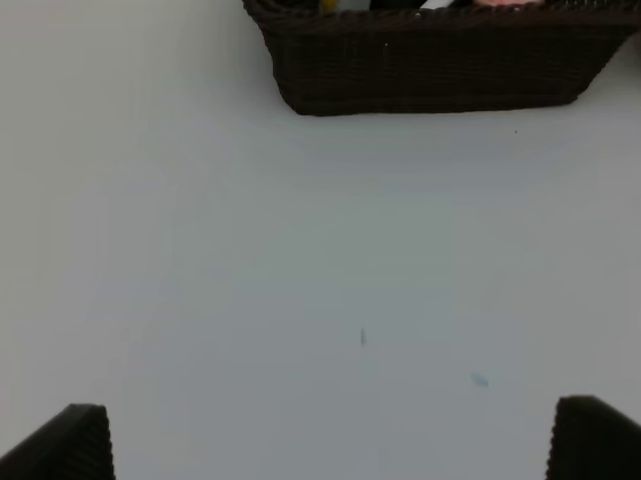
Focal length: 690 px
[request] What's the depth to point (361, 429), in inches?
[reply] Point (361, 429) sits about 14.7 in away.
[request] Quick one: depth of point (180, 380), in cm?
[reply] Around 38.5 cm.
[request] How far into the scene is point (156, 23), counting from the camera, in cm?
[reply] 58.8 cm from the camera.
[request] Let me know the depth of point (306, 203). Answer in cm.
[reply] About 47.3 cm.
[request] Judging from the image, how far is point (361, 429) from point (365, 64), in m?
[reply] Approximately 0.236 m.
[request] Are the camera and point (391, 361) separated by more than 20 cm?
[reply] yes
